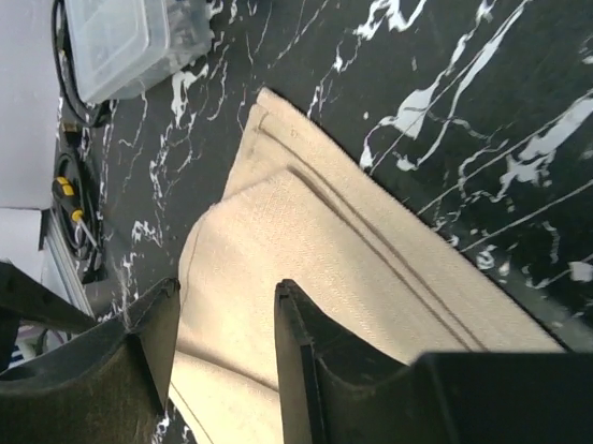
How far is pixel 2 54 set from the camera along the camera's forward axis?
0.474 metres

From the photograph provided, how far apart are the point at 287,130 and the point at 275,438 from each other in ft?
0.585

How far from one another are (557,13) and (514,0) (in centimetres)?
1.4

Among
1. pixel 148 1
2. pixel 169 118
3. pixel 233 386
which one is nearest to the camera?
pixel 148 1

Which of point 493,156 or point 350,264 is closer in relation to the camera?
point 493,156

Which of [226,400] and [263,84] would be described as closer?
[263,84]

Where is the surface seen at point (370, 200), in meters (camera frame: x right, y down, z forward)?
(0.031, -0.009, 0.208)

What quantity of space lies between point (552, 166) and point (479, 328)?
2.50 inches

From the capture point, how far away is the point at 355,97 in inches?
8.15

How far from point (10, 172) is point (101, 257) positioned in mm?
205

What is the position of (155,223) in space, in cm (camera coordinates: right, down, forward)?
(-11.9, 0.1, 38.0)

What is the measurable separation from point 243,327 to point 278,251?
0.071m

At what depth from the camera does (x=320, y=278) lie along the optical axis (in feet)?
0.769

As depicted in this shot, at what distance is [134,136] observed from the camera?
386 mm

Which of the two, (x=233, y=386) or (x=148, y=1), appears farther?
(x=233, y=386)

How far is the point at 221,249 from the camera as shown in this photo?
11.23 inches

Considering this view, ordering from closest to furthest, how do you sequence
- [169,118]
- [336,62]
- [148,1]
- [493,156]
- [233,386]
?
[493,156] < [336,62] < [148,1] < [233,386] < [169,118]

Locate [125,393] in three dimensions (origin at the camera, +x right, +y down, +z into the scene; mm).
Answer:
(-30, 30, 79)

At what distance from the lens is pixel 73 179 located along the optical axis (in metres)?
0.534

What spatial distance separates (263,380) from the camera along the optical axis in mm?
284

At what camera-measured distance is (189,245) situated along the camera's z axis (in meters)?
0.307

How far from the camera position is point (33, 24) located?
473 millimetres

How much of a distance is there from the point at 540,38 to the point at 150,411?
0.505 feet
